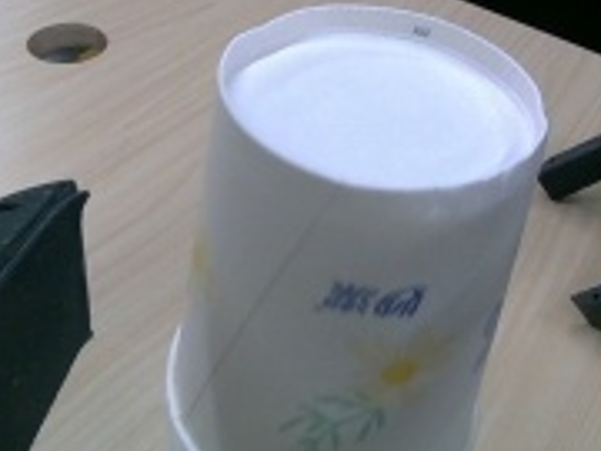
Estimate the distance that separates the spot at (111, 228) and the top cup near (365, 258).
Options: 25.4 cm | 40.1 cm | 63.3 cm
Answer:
25.4 cm
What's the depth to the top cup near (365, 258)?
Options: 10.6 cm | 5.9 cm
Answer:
10.6 cm
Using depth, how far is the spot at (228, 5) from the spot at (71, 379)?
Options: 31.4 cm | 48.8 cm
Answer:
31.4 cm
